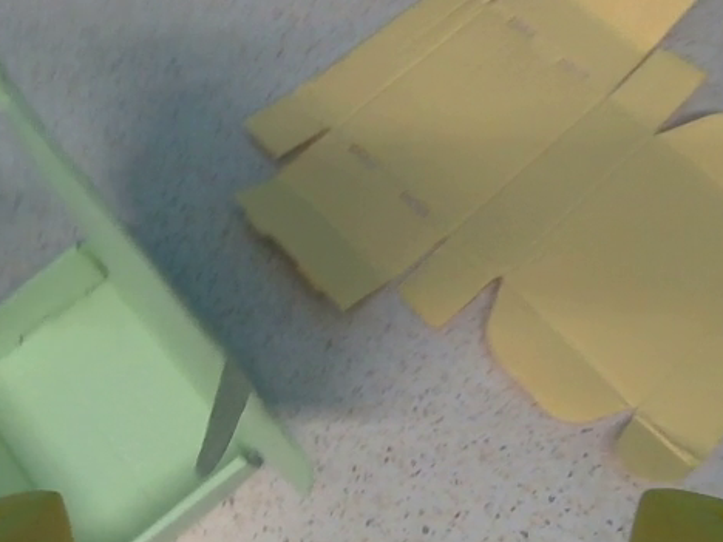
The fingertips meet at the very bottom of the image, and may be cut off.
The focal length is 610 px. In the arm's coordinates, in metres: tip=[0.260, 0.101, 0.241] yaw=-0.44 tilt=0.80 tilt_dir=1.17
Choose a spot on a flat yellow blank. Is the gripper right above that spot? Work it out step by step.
Flat yellow blank: pixel (539, 182)
Spot straight below the gripper: (364, 514)
Error right in the picture: about 0.110 m
Error up in the picture: about 0.188 m
Picture right, in the arm's axes = (cos(yaw), sin(yaw)) = (cos(-0.44), sin(-0.44)) = (0.905, -0.426)
Picture up, in the arm's axes = (-sin(yaw), cos(yaw)) = (0.426, 0.905)
Move = error right * picture right + error up * picture up = 0.110 * (0.905, -0.426) + 0.188 * (0.426, 0.905) = (0.180, 0.123) m
Target = tip + move = (0.260, 0.101) + (0.180, 0.123) = (0.440, 0.224) m
Length of the move = sqrt(0.180^2 + 0.123^2) = 0.218 m
Lined up (within 0.02 m)? 0.218 >= 0.02, so no
